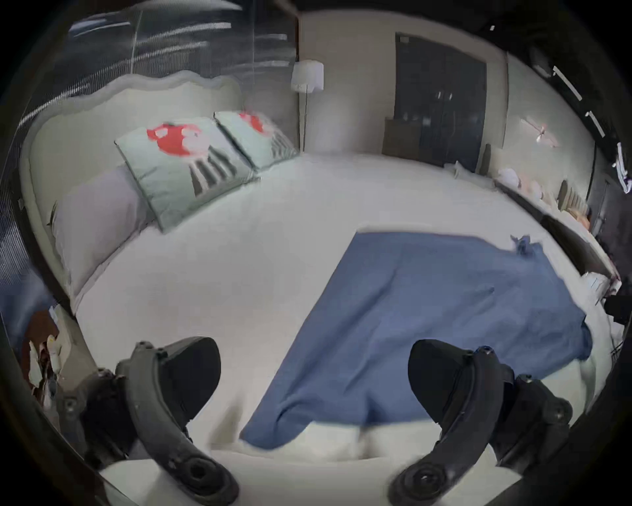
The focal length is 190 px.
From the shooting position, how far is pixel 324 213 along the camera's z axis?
428mm

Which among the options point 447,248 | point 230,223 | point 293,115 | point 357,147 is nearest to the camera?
point 447,248

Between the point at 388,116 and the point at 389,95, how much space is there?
32.5cm

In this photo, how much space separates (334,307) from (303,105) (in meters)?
2.876

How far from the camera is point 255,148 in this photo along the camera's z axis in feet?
2.532

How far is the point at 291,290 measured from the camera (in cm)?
25.4

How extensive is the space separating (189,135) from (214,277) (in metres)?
0.514

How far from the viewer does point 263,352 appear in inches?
7.26

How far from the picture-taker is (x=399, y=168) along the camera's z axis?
0.879 metres

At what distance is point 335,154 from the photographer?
1150 mm

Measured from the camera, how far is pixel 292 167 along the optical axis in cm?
81.8

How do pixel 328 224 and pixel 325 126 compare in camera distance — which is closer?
pixel 328 224

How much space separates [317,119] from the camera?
2.235m

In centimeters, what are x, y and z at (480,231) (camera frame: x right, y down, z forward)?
(44.4, -5.8, 37.9)

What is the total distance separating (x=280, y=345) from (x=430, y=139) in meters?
3.066

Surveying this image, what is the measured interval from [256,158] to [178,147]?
0.416 meters

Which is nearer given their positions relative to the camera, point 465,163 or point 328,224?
point 328,224

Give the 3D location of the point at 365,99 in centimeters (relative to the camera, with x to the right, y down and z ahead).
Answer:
(66.6, -209.7, 195.9)

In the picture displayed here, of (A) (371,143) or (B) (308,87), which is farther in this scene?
(A) (371,143)

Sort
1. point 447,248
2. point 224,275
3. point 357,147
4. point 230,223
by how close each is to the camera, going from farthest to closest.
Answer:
point 357,147
point 230,223
point 447,248
point 224,275

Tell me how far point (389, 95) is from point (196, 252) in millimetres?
2915

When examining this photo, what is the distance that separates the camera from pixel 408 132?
4.914 feet

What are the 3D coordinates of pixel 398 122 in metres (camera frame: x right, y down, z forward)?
(0.832, -1.321, 1.483)
